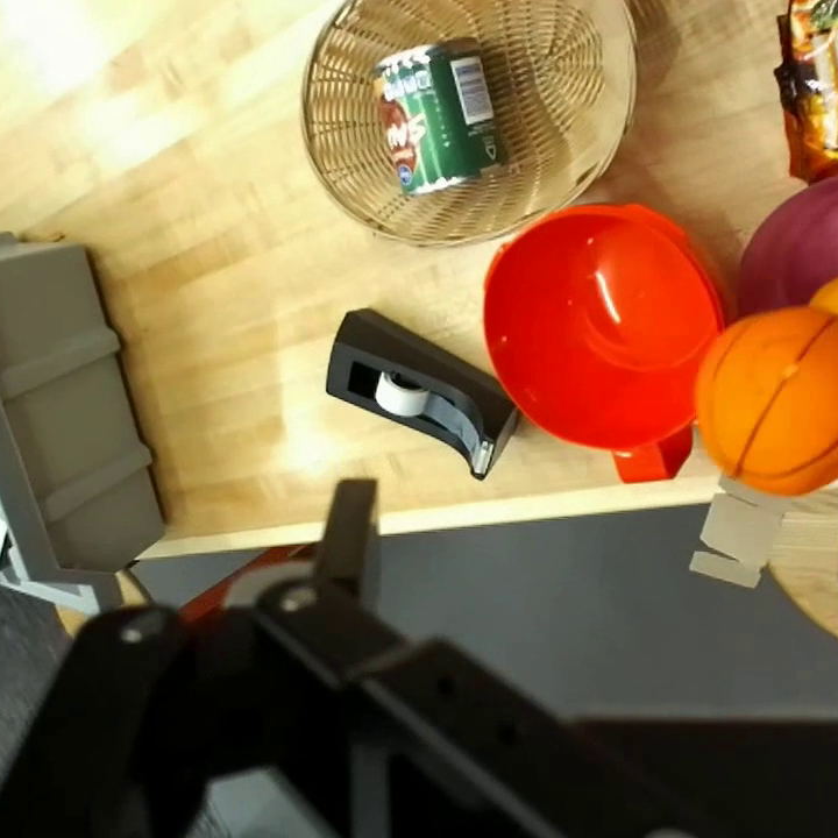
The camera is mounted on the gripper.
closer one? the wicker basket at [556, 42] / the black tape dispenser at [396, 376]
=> wicker basket
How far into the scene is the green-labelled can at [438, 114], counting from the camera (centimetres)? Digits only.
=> 47.5
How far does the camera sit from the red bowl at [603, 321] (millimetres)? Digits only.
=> 539
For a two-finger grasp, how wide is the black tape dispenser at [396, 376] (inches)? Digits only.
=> 2.3
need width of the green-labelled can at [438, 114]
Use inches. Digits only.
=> 2.5
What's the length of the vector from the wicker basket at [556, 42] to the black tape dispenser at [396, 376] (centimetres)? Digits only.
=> 23.9
